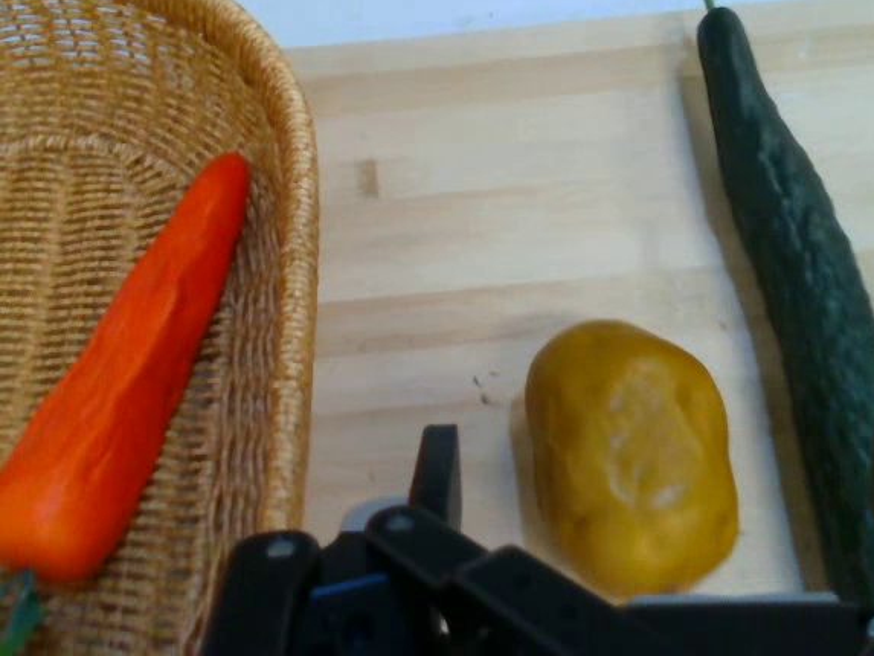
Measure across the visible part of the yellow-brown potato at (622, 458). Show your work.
Real span ≈ 6.1 cm
Edge pixels: (533, 471), (728, 443)
Span in pixels = √((728 − 533)² + (471 − 443)²) = 197 px
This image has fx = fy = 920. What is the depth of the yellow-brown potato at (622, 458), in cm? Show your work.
Depth = focal length × real span ÷ span in pixels = 920 × 6.1 ÷ 197 = 28.5 cm
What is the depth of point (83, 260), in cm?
36.8
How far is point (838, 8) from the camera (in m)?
0.431
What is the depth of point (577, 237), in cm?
37.3
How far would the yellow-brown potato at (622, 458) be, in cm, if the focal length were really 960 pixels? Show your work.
Depth = focal length × real span ÷ span in pixels = 960 × 6.1 ÷ 197 = 29.7 cm
